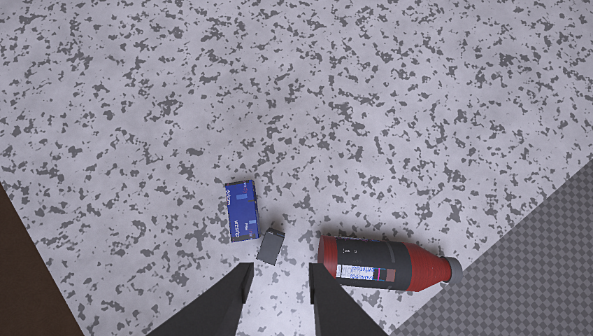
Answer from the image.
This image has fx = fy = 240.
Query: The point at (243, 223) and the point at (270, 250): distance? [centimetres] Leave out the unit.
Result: 5.3
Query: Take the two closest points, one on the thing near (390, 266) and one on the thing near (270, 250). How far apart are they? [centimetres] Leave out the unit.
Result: 4.6
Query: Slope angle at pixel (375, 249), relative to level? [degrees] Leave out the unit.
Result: 44
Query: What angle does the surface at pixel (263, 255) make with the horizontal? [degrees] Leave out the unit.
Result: 0
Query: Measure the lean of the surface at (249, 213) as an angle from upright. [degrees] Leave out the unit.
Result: 90
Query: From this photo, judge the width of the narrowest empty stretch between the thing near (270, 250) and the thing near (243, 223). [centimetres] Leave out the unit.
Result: 0.6
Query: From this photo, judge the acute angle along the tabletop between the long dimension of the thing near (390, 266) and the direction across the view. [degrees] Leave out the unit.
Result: 5
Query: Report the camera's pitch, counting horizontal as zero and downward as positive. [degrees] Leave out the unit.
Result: 80
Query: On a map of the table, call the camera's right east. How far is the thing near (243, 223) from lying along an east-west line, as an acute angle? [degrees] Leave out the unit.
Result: 81
